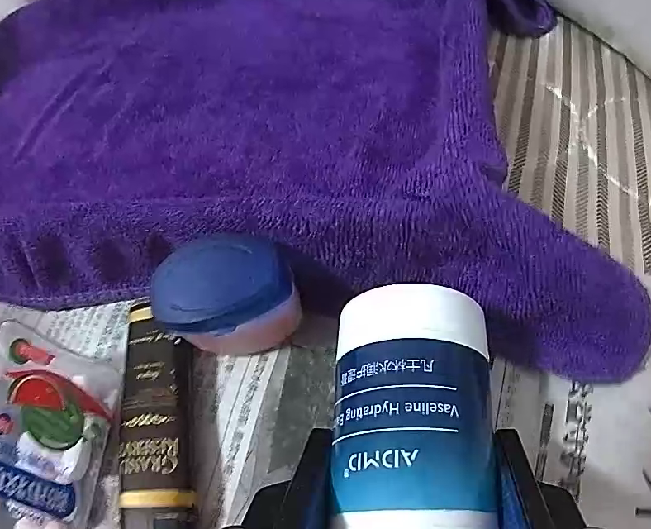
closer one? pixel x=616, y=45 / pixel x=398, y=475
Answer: Pixel x=398, y=475
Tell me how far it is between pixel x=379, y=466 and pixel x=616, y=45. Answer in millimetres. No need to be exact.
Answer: 215 millimeters
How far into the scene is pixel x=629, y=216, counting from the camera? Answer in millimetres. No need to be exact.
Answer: 150 millimeters
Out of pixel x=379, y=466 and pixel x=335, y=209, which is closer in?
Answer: Pixel x=379, y=466
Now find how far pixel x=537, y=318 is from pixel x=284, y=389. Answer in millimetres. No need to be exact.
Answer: 69 millimeters
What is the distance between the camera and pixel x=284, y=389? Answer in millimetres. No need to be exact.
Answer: 135 millimeters
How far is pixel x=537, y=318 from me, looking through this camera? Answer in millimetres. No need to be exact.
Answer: 114 millimeters
